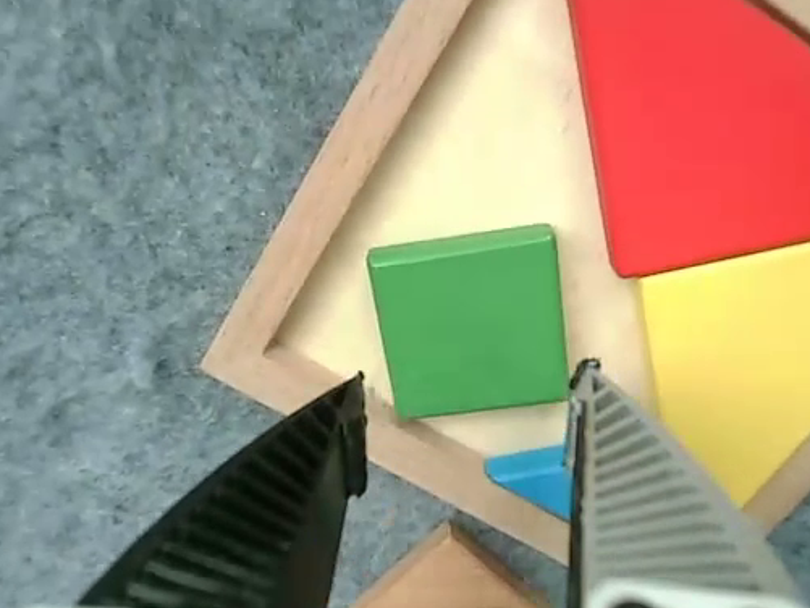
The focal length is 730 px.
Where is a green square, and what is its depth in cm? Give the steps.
Position in the image: (471, 317)
Opposite edges: (380, 336), (561, 311)
Size in pixels = sqrt((561 - 380)^2 + (336 - 311)^2) = 183 px
Real size: about 3.5 cm
Distance = focal length * real size / size in pixels = 730 * 3.5 / 183 = 14.0 cm
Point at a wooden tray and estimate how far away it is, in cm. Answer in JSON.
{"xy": [324, 196], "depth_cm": 13.5}
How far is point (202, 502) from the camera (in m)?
0.10
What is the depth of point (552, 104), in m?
0.13
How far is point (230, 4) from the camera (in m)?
0.13
